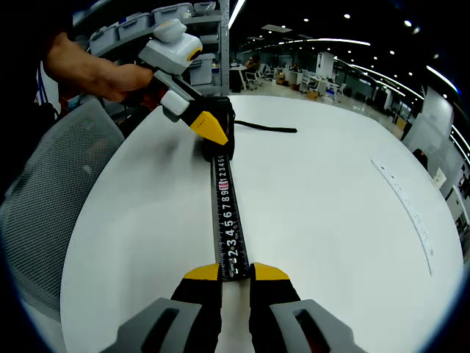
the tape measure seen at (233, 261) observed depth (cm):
11.1
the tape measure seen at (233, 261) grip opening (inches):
0.9
